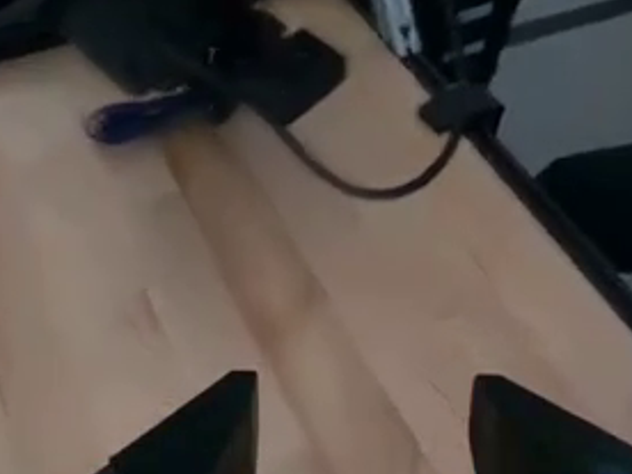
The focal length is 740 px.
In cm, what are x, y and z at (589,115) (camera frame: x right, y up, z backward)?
(69.8, 30.7, -191.9)

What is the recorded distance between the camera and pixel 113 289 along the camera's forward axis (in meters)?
0.415

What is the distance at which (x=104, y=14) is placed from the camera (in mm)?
401

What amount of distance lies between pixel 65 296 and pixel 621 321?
1.049ft

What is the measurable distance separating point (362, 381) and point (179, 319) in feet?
0.348

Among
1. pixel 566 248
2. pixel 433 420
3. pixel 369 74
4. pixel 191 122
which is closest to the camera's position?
pixel 433 420

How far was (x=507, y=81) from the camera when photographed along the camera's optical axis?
6.484 feet

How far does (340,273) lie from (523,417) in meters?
0.349

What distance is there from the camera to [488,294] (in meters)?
0.437

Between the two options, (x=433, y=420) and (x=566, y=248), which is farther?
(x=566, y=248)

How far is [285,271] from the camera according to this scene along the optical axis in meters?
0.433

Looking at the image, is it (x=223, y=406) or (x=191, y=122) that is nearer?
(x=223, y=406)

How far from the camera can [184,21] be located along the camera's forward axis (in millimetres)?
410

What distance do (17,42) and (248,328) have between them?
0.280 m

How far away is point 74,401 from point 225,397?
306mm

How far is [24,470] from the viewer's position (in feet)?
1.139

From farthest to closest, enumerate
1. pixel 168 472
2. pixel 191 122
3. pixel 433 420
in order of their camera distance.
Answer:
pixel 191 122 → pixel 433 420 → pixel 168 472

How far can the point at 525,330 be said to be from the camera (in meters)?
0.423

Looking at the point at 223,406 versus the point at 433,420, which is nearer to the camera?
the point at 223,406

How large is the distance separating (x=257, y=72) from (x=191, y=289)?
0.128 m

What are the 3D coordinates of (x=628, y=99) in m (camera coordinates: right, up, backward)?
(0.819, 0.358, -1.973)

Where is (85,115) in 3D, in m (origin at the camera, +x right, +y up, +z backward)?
(-0.153, 0.080, -0.498)

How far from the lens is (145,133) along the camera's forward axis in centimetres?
49.2
